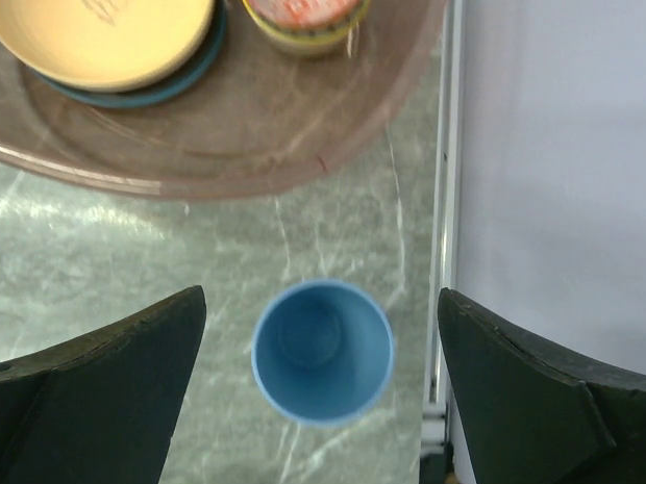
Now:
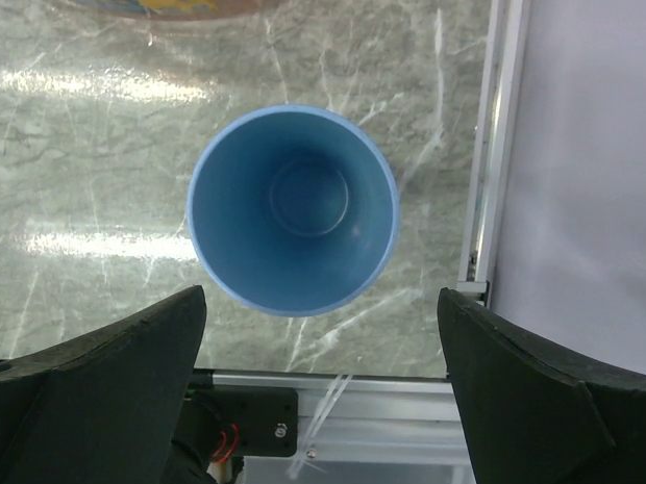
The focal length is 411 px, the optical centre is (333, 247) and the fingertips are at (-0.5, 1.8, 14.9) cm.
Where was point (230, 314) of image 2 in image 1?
[228, 437]
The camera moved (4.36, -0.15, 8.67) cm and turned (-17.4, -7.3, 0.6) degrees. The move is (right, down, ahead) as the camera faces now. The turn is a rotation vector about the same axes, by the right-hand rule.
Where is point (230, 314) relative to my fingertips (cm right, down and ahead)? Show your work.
Match in image 1: (228, 437)
Lens distortion: small
Without the rotation = (228, 437) rotated by (17.4, 7.3, -0.6) degrees = (290, 299)
Disparity in x = 290 - 230 = 60 px
Pixels from centre = 290 - 333 = -43 px
Depth = (focal length * move right - pixels from centre * move ahead) / disparity = (411 * 4.36 - (-43) * 8.67) / 60 = (1791.96 - (-372.81)) / 60 = 2164.77 / 60 = 36.1 cm
Right of the camera = (x - centre x) * depth / focal length = (230 - 333) * 36.1 / 411 = -9.0 cm
Down from the camera = (y - centre y) * depth / focal length = (314 - 247) * 36.1 / 411 = 5.9 cm
Offset = (right, down, depth) - fingertips = (-9.0, 5.9, 36.1) - (-0.5, 1.8, 14.9) = (-8.5, 4.1, 21.2) cm
Between the fingers? no
